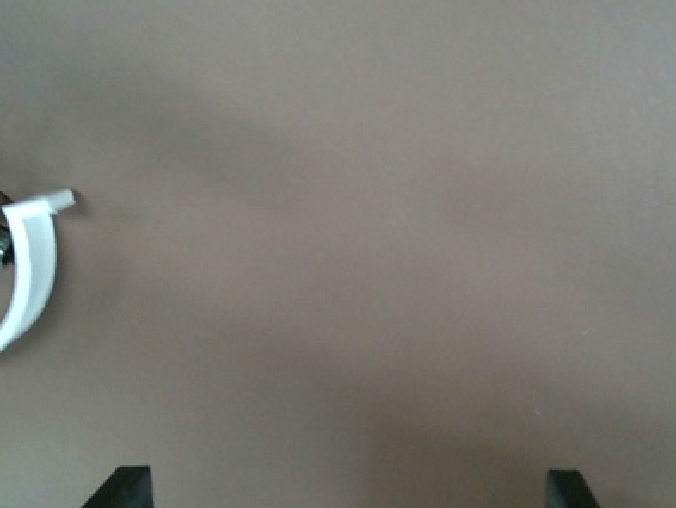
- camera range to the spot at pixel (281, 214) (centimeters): 36.3
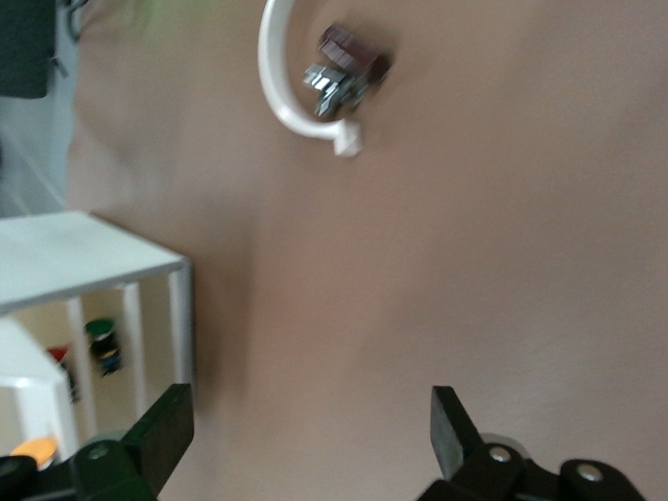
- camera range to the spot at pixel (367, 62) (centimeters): 33.0
